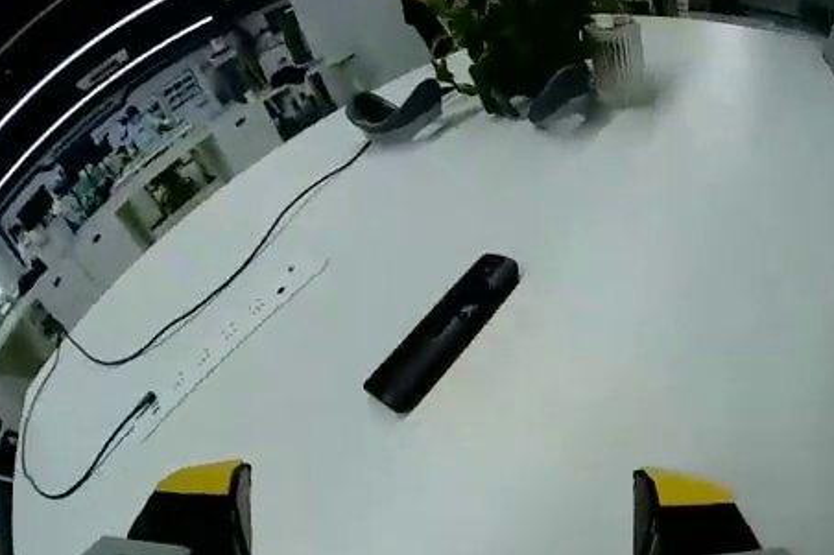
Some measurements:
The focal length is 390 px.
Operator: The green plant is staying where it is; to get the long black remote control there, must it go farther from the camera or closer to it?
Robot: farther
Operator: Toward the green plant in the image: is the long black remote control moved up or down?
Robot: up
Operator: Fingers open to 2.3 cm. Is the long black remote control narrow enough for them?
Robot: nope
